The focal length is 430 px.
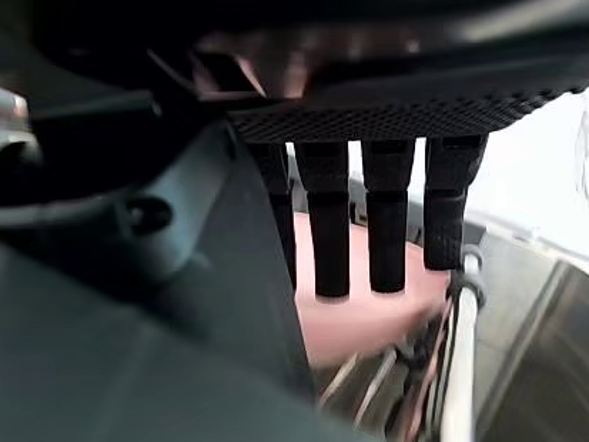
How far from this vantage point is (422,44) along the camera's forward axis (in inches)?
2.10

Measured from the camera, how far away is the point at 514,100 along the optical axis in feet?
0.218

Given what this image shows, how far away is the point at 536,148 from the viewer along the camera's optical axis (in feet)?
1.380

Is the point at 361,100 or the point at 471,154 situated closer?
the point at 361,100

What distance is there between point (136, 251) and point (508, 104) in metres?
0.059

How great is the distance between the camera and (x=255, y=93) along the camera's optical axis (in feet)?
0.207

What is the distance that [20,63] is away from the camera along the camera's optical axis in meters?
0.057

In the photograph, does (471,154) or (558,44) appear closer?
(558,44)

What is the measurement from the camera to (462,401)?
86mm

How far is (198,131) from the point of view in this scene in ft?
0.198

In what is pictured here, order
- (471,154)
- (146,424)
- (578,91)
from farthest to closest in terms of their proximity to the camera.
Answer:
(471,154) → (578,91) → (146,424)

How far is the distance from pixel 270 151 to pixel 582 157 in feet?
1.394

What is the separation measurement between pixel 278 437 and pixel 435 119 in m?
0.057

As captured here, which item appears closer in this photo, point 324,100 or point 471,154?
point 324,100

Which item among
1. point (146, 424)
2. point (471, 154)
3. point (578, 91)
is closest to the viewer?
point (146, 424)

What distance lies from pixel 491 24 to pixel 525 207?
0.436m

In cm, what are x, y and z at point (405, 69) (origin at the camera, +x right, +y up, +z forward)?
(1.5, 2.0, 5.7)

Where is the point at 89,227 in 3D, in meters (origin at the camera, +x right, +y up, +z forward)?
(-0.021, -0.001, 0.050)

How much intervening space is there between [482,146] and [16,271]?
0.100 metres

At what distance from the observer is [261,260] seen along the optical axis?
0.214 feet

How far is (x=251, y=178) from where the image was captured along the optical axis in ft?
0.220

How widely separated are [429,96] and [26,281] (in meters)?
0.057

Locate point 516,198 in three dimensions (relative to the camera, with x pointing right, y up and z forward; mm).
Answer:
(234, 24, 430)
